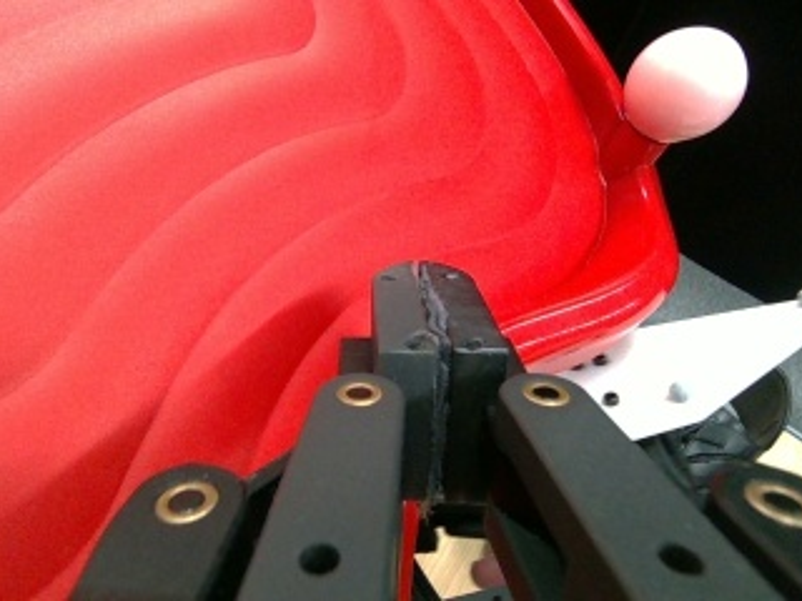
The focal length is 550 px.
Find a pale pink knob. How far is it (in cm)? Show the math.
Location: (685, 81)
Edge pixels: (662, 39), (708, 131)
Size in the image = √((708 - 662)² + (131 - 39)²) = 103 px
True size ≈ 2.8 cm
Depth = focal length · true size / size in the image = 550 · 2.8 / 103 = 15.0 cm
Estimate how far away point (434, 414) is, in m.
0.081
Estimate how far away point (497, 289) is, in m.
0.139
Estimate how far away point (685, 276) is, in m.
1.450
